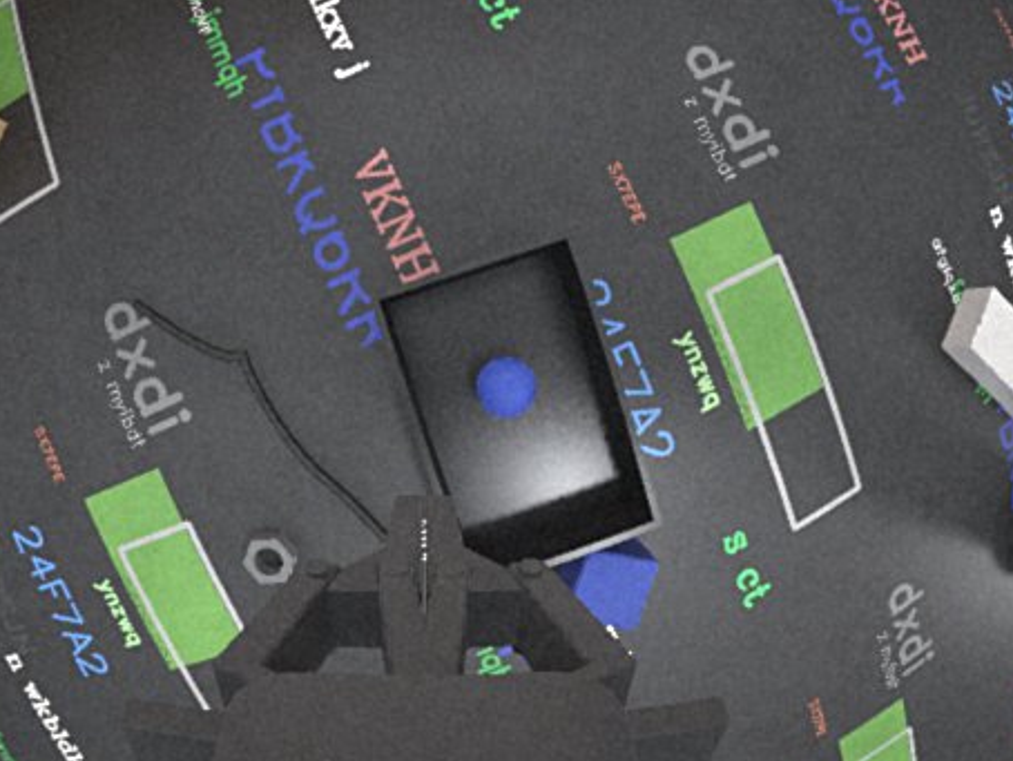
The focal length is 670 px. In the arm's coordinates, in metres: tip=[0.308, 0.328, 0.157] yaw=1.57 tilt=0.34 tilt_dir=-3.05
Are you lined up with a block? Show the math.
Block: pixel (612, 581)
Going straight down, the gripper lands at: (435, 416)
Offset right in the image ≈ 0.090 m
Offset up in the image ≈ -0.081 m
Image right, in the arm's axes = (cos(yaw), sin(yaw)) = (cos(1.57), sin(1.57)) = (0.001, 1.000)
Image up, in the arm's axes = (-sin(yaw), cos(yaw)) = (-1.000, 0.001)
Move = offset right × image right + offset up × image up = 0.090 × (0.001, 1.000) + (-0.081) × (-1.000, 0.001) = (0.081, 0.090) m
Target = tip + move = (0.308, 0.328) + (0.081, 0.090) = (0.389, 0.418) m
Distance to move = √(0.081² + 0.090²) = 0.121 m
Lined up (within 0.02 m)? 0.121 ≥ 0.02, so no
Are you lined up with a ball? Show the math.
Ball: pixel (507, 387)
Going straight down, the gripper lands at: (435, 416)
Offset right in the image ≈ 0.036 m
Offset up in the image ≈ 0.019 m
Image right, in the arm's axes = (cos(yaw), sin(yaw)) = (cos(1.57), sin(1.57)) = (0.001, 1.000)
Image up, in the arm's axes = (-sin(yaw), cos(yaw)) = (-1.000, 0.001)
Move = offset right × image right + offset up × image up = 0.036 × (0.001, 1.000) + 0.019 × (-1.000, 0.001) = (-0.019, 0.036) m
Target = tip + move = (0.308, 0.328) + (-0.019, 0.036) = (0.289, 0.364) m
Distance to move = √((-0.019)² + 0.036²) = 0.041 m
Lined up (within 0.02 m)? 0.041 ≥ 0.02, so no
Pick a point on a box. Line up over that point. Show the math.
Box: pixel (1007, 358)
Going straight down, the gripper lands at: (435, 416)
Offset right in the image ≈ 0.369 m
Offset up in the image ≈ 0.024 m
Image right, in the arm's axes = (cos(yaw), sin(yaw)) = (cos(1.57), sin(1.57)) = (0.001, 1.000)
Image up, in the arm's axes = (-sin(yaw), cos(yaw)) = (-1.000, 0.001)
Move = offset right × image right + offset up × image up = 0.369 × (0.001, 1.000) + 0.024 × (-1.000, 0.001) = (-0.024, 0.369) m
Target = tip + move = (0.308, 0.328) + (-0.024, 0.369) = (0.284, 0.697) m
Distance to move = √((-0.024)² + 0.369²) = 0.370 m
Already lined up (within 0.02 m)? 0.370 ≥ 0.02, so no
